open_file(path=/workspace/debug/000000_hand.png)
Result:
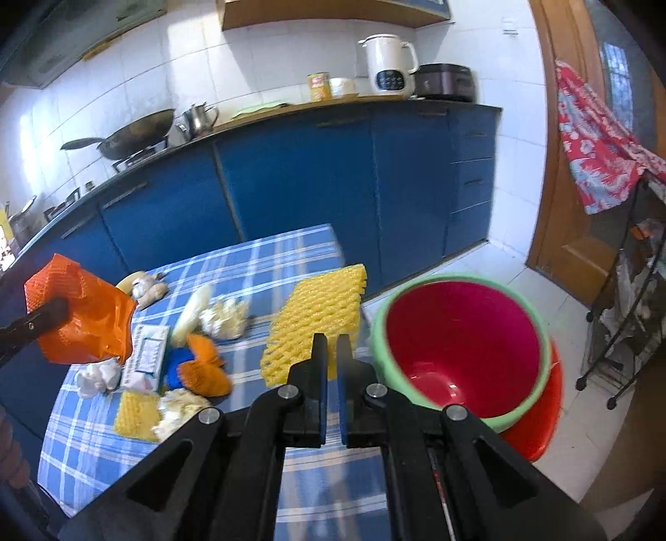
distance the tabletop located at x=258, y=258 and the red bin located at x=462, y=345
Approx. 0.403 m.
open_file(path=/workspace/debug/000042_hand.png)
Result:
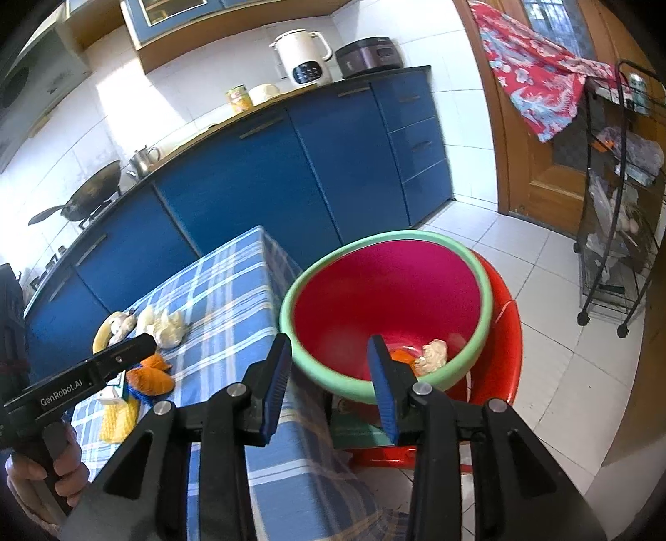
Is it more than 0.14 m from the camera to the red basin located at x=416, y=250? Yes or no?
Yes.
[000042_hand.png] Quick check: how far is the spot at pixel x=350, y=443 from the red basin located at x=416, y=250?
Approx. 0.344 m.
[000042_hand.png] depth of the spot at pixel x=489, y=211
Approx. 1.131 m.
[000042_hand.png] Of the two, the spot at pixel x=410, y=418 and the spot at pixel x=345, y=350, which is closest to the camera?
The spot at pixel x=410, y=418.
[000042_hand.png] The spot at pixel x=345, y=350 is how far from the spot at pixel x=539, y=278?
Approx. 0.843 m.
